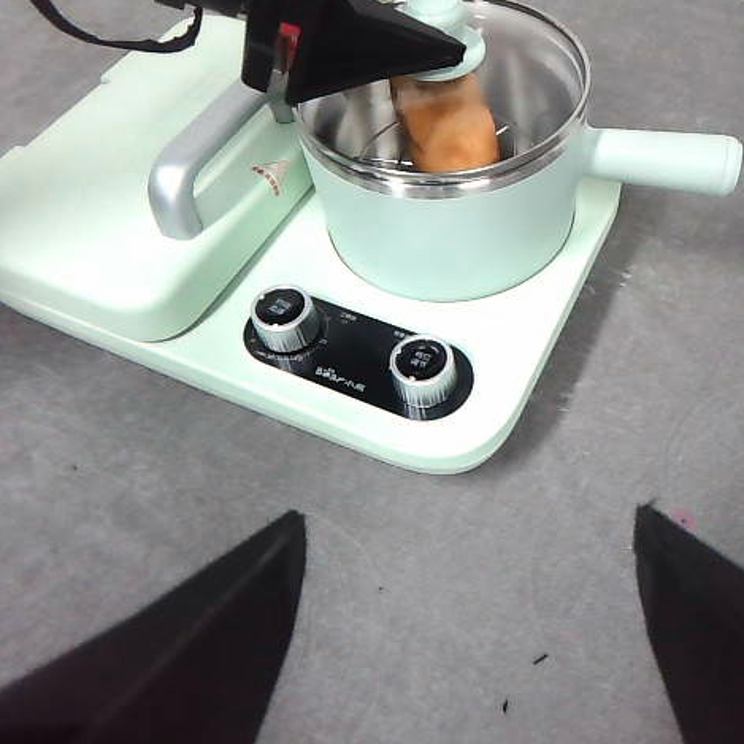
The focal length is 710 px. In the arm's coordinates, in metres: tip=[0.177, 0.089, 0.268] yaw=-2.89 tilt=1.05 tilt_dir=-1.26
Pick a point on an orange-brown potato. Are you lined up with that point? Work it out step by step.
Orange-brown potato: pixel (448, 124)
Spot straight below the gripper: below the image
Offset right in the image ≈ -0.022 m
Offset up in the image ≈ 0.280 m
Image right, in the arm's axes = (cos(yaw), sin(yaw)) = (cos(-2.89), sin(-2.89)) = (-0.969, -0.249)
Image up, in the arm's axes = (-sin(yaw), cos(yaw)) = (0.249, -0.969)
Move = offset right · image right + offset up · image up = -0.022 · (-0.969, -0.249) + 0.280 · (0.249, -0.969) = (0.091, -0.266) m
Goal = tip + move = (0.177, 0.089) + (0.091, -0.266) = (0.268, -0.177) m
Distance to move = √(0.091² + (-0.266)²) = 0.281 m
Lined up (within 0.02 m)? 0.281 ≥ 0.02, so no
